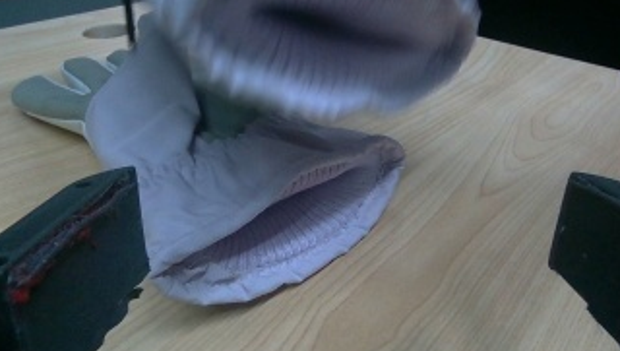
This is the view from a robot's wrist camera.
Input: Estimate the distance from the camera to point [245, 134]. Measure in mm. Roughly is fine.
Output: Close to 188 mm.
Input: How much distance separates the camera from point [392, 156] (mm)? Roughly is fine.
Output: Point [392, 156] sits about 209 mm away.
Input: What depth does the camera see point [124, 268] at (mm)? Roughly is fine.
Output: I'd estimate 76 mm.
Input: What's the camera's distance to point [353, 127] (mm)? Roughly is fine.
Output: Point [353, 127] sits about 267 mm away.
Input: Along the optical axis, what's the offset from point [18, 99] to point [117, 31] (mm)? Roughly is fine.
Output: About 158 mm further away.
